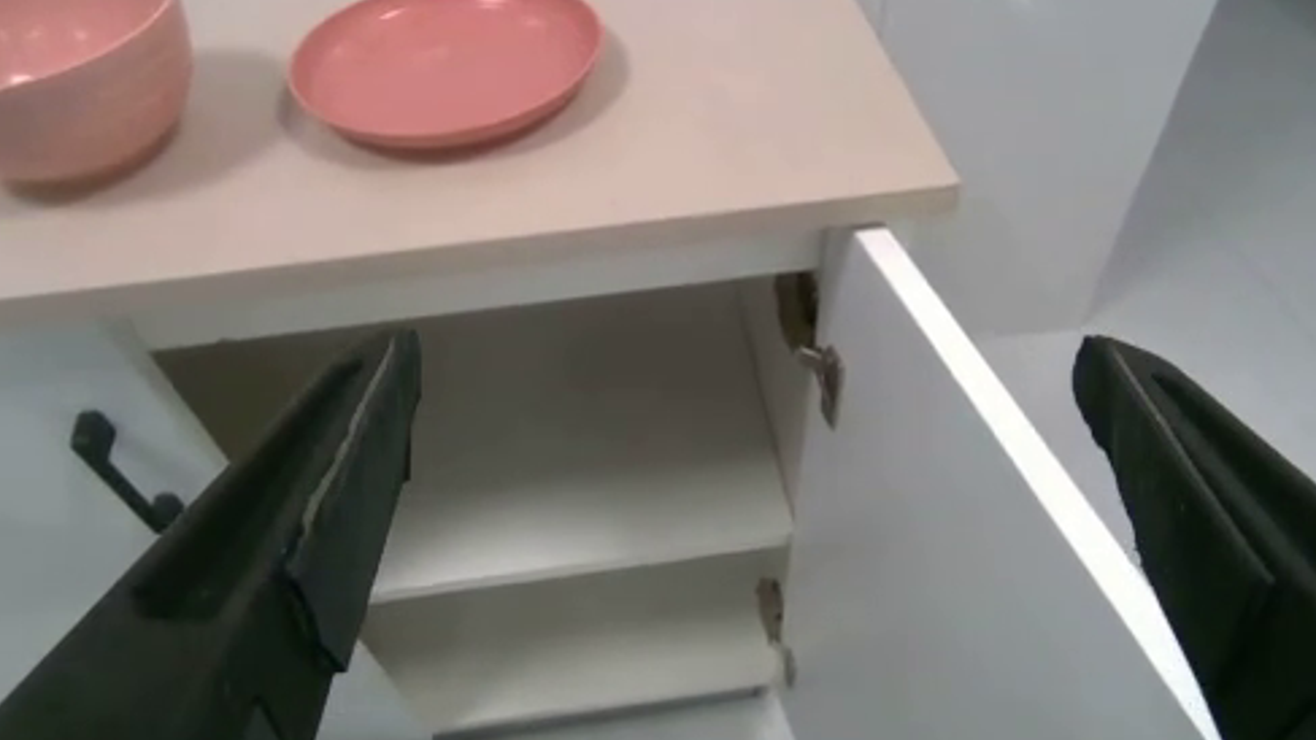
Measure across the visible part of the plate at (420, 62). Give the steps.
Actual size ~ 16.8 cm
Endpoints: (293, 62), (593, 62)
Size in pixels = 593 - 293 = 300 px
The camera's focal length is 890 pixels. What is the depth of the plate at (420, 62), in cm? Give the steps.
Depth = focal length * actual size / size in pixels = 890 * 16.8 / 300 = 49.8 cm
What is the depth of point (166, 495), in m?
0.540
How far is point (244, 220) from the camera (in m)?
0.436
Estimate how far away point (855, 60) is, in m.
0.542
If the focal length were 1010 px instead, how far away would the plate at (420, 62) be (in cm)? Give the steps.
Depth = focal length * actual size / size in pixels = 1010 * 16.8 / 300 = 56.6 cm
